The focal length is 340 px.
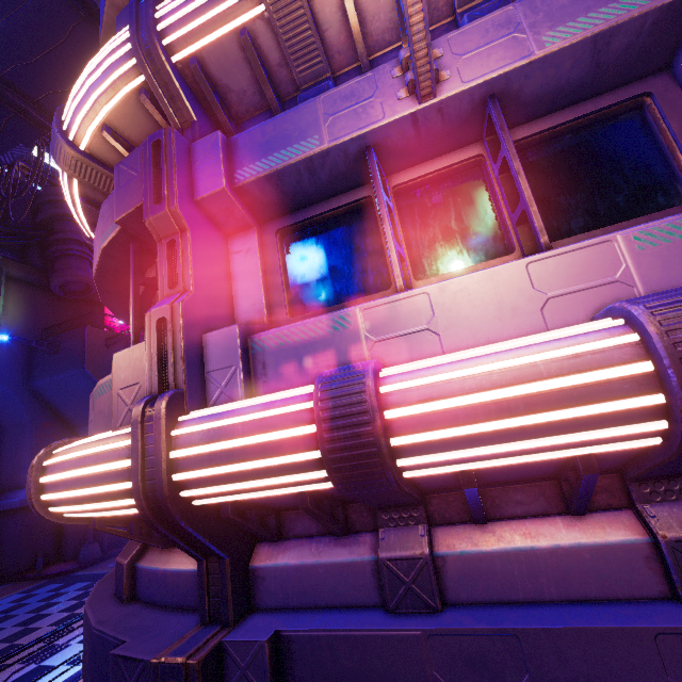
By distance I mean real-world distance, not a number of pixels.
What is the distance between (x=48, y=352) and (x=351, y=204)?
25.8 metres

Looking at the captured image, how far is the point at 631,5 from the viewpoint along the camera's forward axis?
8.76ft

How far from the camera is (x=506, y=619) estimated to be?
2227mm

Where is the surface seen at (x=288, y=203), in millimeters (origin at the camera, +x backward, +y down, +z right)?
(-3877, -1569, -600)

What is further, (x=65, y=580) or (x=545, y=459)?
(x=65, y=580)

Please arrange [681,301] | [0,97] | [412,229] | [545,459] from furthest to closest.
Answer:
[0,97] → [412,229] → [545,459] → [681,301]

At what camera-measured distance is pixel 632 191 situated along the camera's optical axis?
120 inches

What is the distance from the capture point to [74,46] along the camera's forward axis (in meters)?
9.35

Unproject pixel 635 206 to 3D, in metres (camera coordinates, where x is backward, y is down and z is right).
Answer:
(-3.02, -1.19, 2.61)

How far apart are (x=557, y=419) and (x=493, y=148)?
2.72 metres

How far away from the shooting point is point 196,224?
3.56 m

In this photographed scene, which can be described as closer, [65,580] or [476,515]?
[476,515]

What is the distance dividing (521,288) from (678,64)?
2502 mm

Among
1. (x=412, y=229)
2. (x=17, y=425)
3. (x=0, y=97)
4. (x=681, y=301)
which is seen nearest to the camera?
(x=681, y=301)

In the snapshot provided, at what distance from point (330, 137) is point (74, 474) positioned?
3866 millimetres

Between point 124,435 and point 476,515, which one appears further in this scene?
point 124,435

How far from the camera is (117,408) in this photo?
10.3 ft

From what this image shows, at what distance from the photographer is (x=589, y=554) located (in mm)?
2309

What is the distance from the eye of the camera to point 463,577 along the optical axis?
252 centimetres

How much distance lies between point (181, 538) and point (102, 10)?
330 inches

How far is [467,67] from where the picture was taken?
9.94 feet

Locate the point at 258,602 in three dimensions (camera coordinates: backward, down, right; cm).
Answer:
(-297, 228, -72)

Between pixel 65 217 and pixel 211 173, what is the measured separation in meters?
28.7
